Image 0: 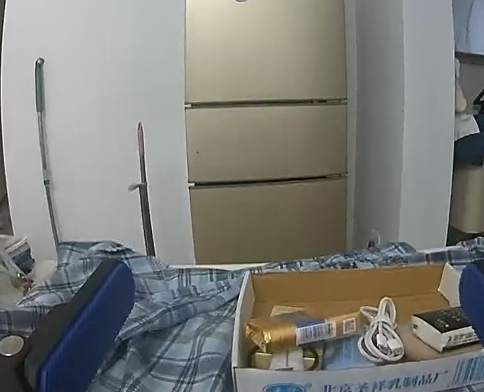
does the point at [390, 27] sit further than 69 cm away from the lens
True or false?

true

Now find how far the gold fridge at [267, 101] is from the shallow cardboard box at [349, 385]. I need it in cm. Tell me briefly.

About 102 cm apart.

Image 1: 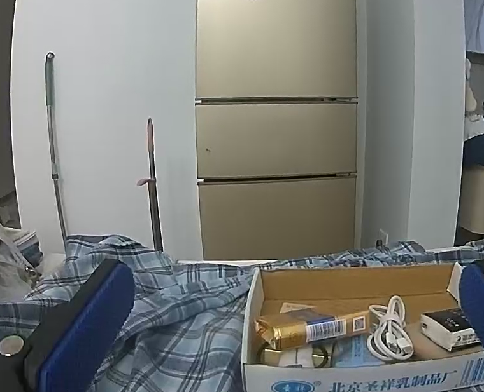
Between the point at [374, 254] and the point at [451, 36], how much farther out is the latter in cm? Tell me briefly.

67 cm.

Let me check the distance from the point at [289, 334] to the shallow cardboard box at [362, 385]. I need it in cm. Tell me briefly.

About 7 cm apart.

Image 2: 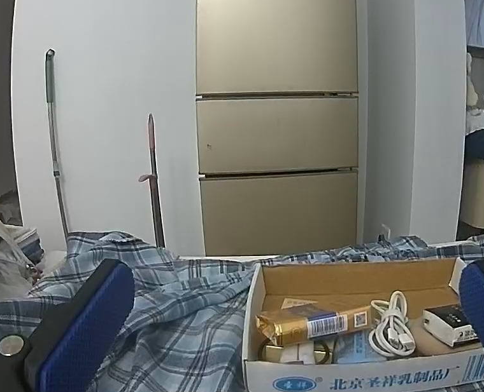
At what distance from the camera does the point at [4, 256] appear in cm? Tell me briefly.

Depth: 40 cm.

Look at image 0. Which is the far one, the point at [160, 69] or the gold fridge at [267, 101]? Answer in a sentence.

I think the point at [160, 69].

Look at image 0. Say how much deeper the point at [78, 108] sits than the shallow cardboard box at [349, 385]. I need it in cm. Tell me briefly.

134 cm farther.

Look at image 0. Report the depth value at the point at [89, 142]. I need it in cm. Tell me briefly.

Roughly 164 cm.

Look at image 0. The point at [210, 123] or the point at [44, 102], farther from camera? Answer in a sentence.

The point at [44, 102] is further away.

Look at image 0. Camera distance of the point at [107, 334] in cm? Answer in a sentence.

It's 10 cm away.

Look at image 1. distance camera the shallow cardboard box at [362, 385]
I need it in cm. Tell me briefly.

26 cm from the camera.

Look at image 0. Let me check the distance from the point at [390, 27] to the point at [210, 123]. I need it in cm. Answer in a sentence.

That's roughly 81 cm.

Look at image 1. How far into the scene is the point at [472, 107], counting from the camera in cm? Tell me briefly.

Close to 133 cm.

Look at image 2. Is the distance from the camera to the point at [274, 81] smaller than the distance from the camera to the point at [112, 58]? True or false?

true

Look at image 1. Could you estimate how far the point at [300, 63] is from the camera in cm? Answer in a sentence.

The camera is 116 cm from the point at [300, 63].

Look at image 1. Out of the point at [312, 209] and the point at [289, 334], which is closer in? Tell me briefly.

The point at [289, 334], by the look of it.

